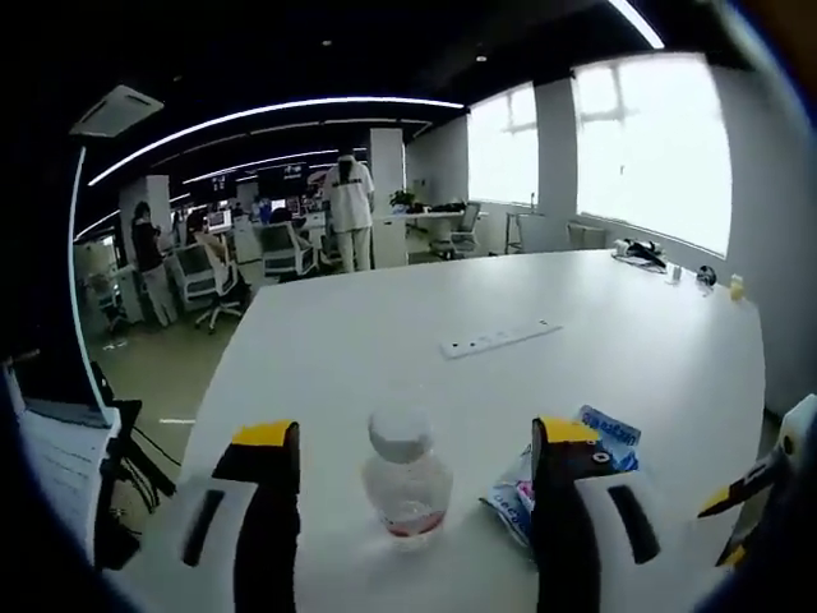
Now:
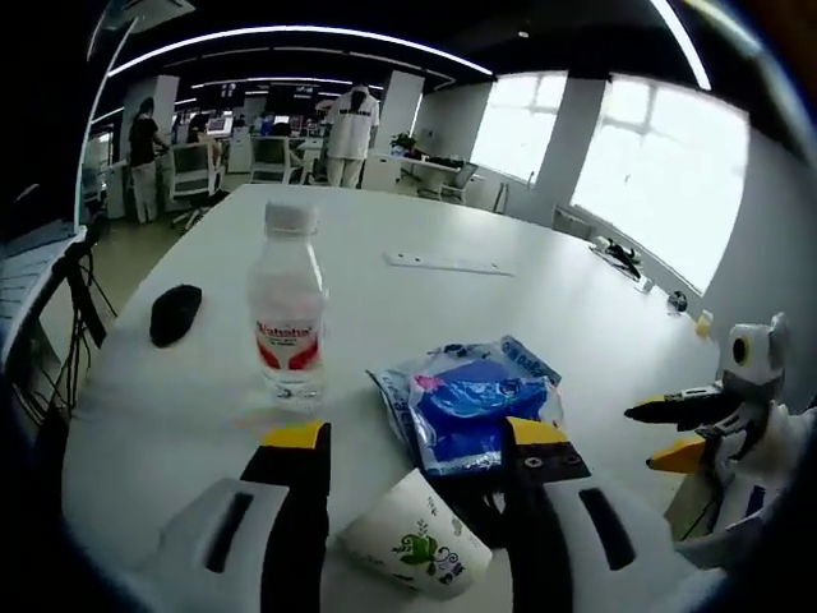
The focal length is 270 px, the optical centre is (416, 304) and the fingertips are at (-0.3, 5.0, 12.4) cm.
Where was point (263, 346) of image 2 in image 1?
[392, 528]
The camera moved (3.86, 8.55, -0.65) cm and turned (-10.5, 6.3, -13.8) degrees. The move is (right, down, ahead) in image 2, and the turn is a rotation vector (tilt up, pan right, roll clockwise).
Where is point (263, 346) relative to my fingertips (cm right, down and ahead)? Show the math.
Match in image 1: (392, 528)
Lens distortion: too large to triangulate
Estimated depth: about 15.8 cm
Right of the camera: about -10.2 cm
Down from the camera: about 2.8 cm
Offset = (right, down, depth) - fingertips = (-10.2, 2.8, 15.8) - (-0.3, 5.0, 12.4) = (-9.9, -2.2, 3.4) cm
If I closed now, would that point be between the fingertips? no
